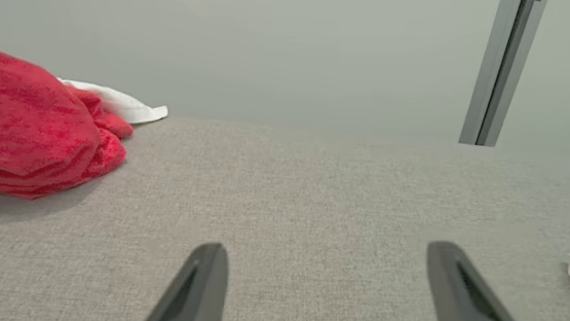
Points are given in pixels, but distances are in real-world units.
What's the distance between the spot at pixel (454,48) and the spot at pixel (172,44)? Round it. 0.39 meters
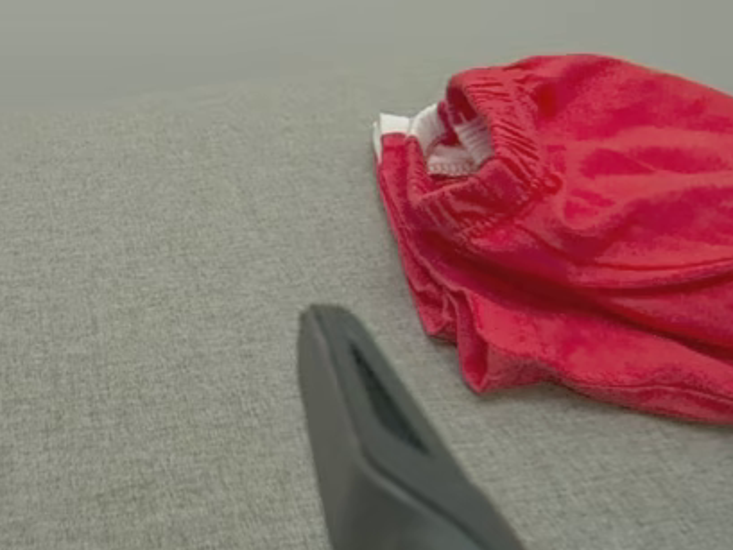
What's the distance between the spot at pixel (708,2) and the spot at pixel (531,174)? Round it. 0.66 meters
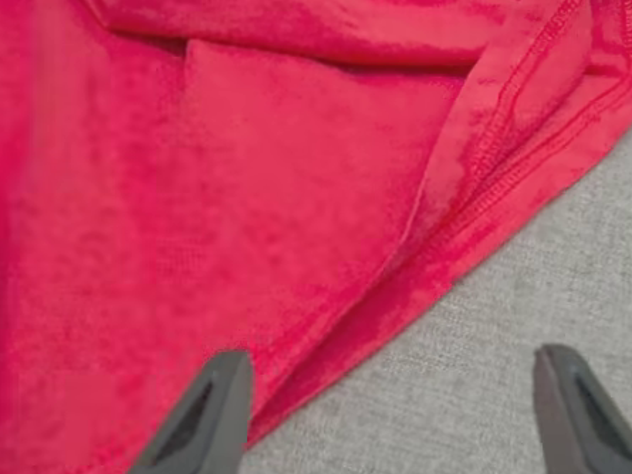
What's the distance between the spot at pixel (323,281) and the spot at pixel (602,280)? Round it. 0.07 meters
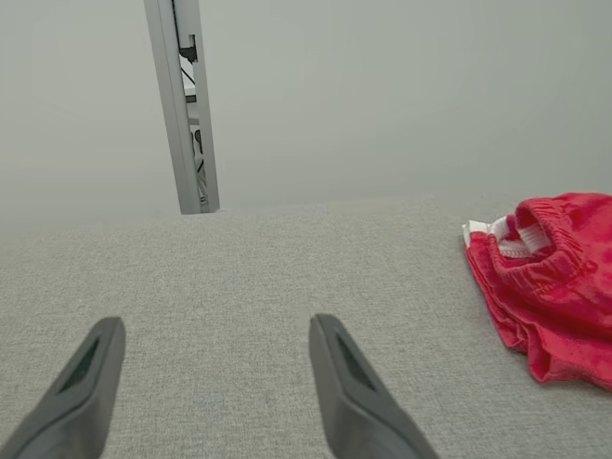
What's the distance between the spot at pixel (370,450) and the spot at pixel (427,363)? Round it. 0.18 meters
